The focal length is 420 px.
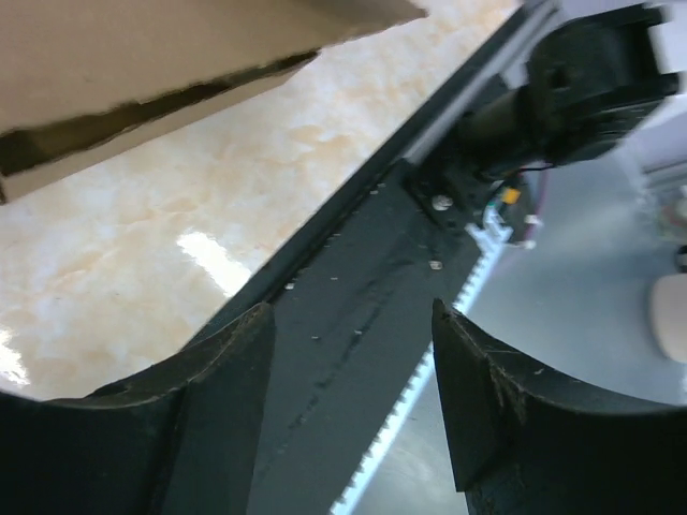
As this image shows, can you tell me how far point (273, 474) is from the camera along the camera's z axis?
23.7 cm

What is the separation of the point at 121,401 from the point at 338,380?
0.219 meters

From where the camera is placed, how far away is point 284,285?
266mm

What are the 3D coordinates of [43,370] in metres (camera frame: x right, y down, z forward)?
(-0.141, 0.052, 0.191)

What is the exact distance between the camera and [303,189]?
28.5cm

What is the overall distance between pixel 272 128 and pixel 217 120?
37 mm

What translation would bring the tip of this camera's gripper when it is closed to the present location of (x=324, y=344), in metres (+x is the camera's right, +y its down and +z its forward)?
(-0.017, 0.037, 0.122)

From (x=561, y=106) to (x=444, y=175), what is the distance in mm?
100

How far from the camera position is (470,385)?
3.89 inches

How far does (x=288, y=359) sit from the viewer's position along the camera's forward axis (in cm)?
25.6

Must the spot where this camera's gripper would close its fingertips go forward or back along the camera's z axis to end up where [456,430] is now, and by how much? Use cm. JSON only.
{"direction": "back", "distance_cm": 3.6}

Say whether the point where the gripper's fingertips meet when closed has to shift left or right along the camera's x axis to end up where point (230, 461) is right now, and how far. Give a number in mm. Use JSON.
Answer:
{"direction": "left", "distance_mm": 29}

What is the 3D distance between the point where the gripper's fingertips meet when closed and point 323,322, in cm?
12.8

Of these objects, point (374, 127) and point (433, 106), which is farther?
point (433, 106)

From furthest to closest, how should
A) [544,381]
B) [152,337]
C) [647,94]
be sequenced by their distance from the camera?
[647,94]
[152,337]
[544,381]

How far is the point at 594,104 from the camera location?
10.28 inches

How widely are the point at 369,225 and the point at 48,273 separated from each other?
0.645 ft

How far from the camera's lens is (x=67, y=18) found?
0.130 m

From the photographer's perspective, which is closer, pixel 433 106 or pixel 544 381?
pixel 544 381

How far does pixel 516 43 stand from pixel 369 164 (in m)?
0.287

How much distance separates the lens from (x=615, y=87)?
25.6 centimetres

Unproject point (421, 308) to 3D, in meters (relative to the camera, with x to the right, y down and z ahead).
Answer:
(0.055, 0.038, 0.320)

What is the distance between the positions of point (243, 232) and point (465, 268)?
0.191 metres

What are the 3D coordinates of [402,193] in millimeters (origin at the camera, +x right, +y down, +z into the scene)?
(42, -51, 334)

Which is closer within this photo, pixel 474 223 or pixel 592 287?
pixel 474 223

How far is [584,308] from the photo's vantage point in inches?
18.11

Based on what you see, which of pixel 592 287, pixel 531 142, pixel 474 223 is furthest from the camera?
pixel 592 287
